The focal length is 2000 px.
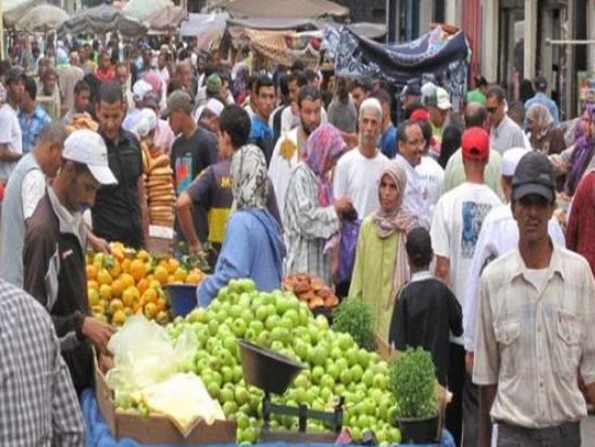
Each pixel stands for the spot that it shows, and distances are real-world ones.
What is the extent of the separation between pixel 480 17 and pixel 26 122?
43.0 ft

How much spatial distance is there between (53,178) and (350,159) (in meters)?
4.00

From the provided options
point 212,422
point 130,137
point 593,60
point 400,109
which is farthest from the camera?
point 593,60

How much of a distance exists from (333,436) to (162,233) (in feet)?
21.4

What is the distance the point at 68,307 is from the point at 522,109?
12717mm

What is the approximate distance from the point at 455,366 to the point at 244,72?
72.0ft

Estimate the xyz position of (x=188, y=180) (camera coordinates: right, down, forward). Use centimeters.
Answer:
(-83, -33, 1518)

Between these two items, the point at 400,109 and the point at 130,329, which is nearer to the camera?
the point at 130,329

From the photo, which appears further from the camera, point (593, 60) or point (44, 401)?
point (593, 60)

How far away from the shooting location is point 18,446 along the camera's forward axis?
546 cm

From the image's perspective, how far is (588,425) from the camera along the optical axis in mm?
13104

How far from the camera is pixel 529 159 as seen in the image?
7.67m

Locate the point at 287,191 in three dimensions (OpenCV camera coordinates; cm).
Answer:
(-7, -21, 1314)

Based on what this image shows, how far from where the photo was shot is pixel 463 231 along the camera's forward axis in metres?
10.9

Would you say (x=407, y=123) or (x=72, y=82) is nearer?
(x=407, y=123)

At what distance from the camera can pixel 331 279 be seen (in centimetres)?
1289

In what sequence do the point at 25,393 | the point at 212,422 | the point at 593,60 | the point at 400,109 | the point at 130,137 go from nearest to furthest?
the point at 25,393, the point at 212,422, the point at 130,137, the point at 400,109, the point at 593,60

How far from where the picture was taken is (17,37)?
224 ft

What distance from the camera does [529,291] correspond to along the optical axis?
7.59 m

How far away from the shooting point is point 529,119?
1918 cm

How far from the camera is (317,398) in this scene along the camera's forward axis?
8.03m

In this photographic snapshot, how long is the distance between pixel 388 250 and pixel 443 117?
8344mm

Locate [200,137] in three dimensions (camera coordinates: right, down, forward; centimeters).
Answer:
(-73, -65, 1515)
